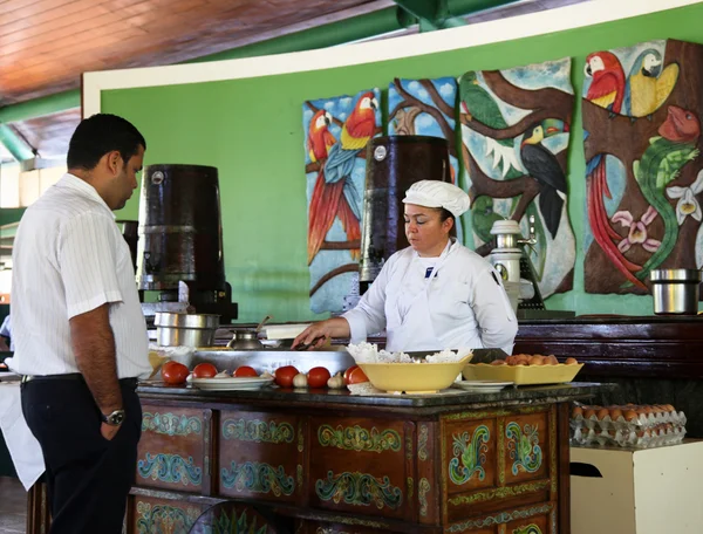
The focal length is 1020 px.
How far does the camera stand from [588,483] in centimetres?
388

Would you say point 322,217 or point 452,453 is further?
point 322,217

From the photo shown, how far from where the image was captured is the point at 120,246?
2.85 m

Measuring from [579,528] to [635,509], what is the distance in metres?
0.26

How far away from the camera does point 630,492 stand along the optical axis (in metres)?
3.79

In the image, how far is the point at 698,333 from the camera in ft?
15.1

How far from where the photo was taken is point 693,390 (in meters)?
4.70

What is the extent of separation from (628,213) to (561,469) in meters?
3.21

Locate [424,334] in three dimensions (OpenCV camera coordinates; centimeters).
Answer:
(29, 27, 406)

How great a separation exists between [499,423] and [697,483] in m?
1.40

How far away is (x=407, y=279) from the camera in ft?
13.6

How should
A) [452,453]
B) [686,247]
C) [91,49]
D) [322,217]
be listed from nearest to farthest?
1. [452,453]
2. [686,247]
3. [322,217]
4. [91,49]

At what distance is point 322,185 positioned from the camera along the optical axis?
7.79 meters

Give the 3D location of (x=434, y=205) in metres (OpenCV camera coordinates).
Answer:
(0.32, -0.24, 4.01)

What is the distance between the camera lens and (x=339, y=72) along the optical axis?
7855 millimetres

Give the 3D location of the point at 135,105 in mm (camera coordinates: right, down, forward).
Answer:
(-1855, -1382, 8766)

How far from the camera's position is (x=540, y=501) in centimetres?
330

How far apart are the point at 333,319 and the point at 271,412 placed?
83 centimetres

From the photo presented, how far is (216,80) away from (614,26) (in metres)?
3.40

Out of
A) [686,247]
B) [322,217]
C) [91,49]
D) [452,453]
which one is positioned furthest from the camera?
[91,49]

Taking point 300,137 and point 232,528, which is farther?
point 300,137

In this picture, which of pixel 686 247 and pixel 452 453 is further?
pixel 686 247

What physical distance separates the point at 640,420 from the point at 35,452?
2301 millimetres
